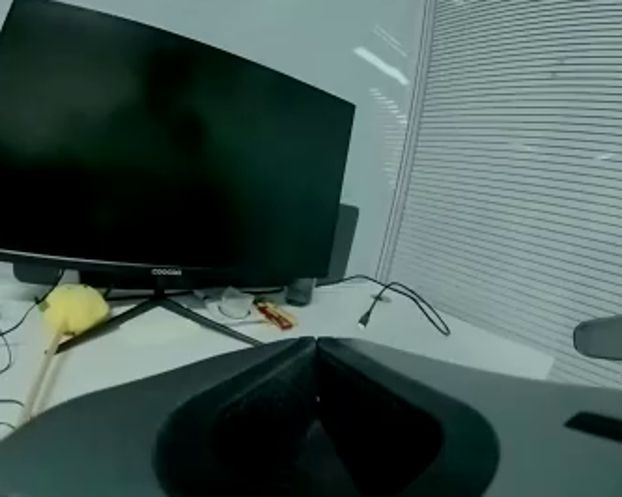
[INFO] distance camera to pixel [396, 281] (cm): 99
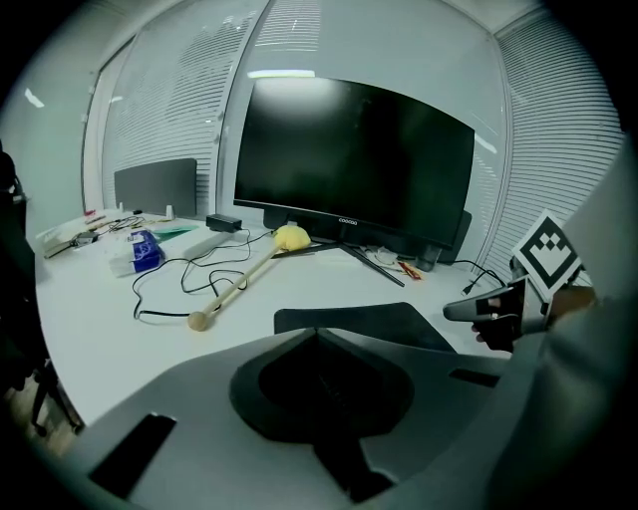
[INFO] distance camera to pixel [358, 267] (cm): 38
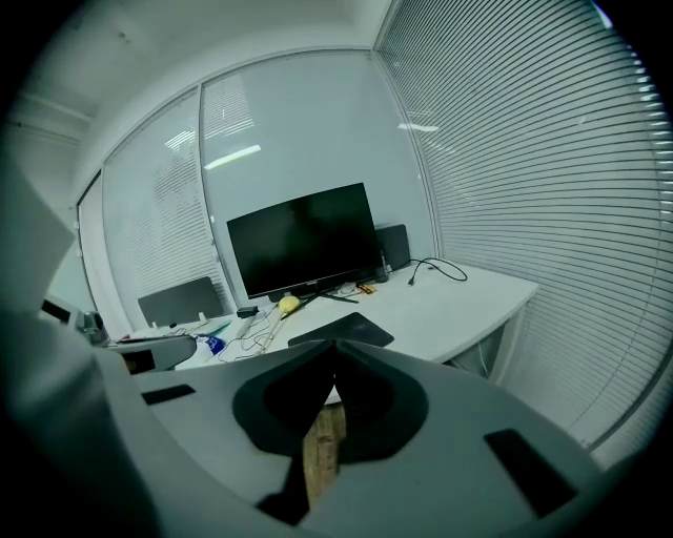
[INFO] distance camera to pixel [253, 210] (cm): 74
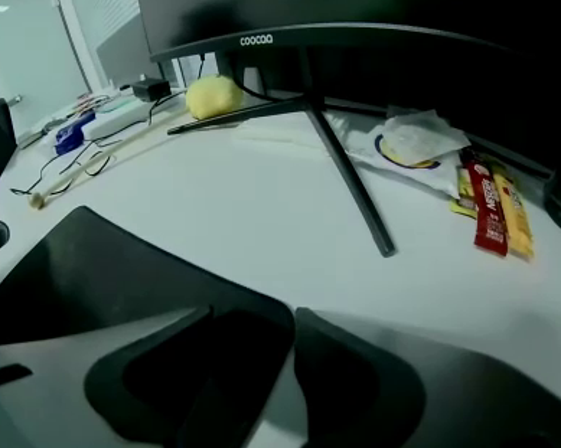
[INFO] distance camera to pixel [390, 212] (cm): 15
